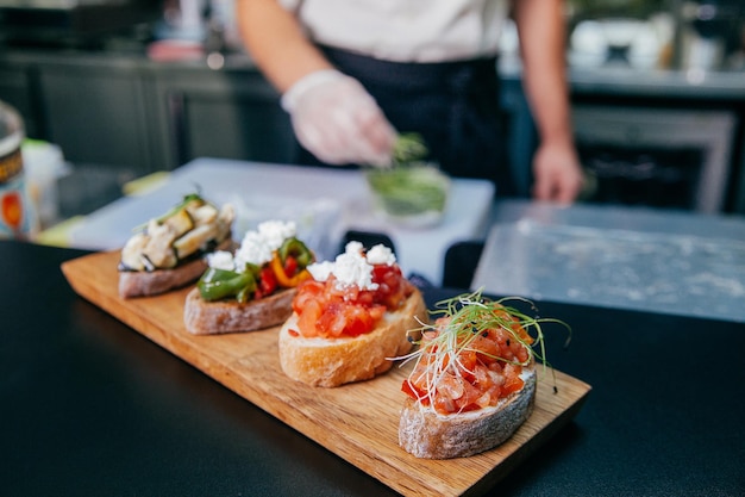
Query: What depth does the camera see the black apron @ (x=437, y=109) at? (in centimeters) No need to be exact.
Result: 190 cm or so.
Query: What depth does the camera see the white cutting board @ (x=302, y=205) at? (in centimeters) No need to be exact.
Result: 162 cm or so.
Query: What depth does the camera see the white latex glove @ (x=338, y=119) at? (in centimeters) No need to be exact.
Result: 154 cm or so.
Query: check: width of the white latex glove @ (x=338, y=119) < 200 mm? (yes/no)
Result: Yes
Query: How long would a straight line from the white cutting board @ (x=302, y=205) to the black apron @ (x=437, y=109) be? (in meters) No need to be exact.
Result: I'd say 0.38 m.
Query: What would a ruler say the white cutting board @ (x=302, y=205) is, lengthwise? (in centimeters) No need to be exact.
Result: About 57 cm, I think.
